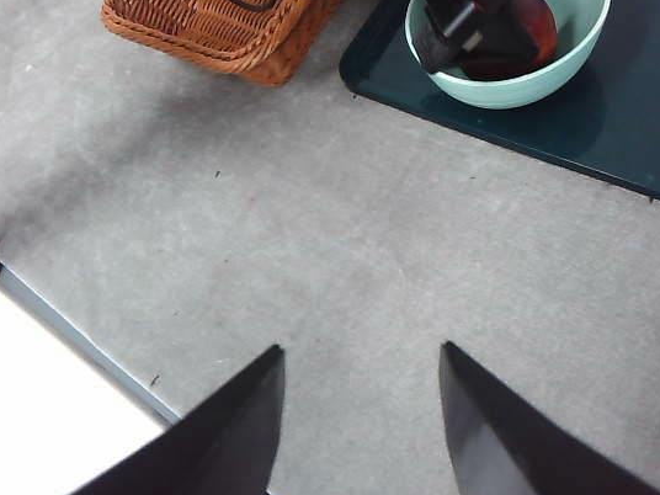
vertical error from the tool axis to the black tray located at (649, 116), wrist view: 0.014 metres up
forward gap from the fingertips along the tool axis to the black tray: 0.231 metres
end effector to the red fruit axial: 0.249 metres
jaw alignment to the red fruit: 0.101 metres to the right, 0.074 metres up
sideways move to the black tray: 0.173 metres to the right
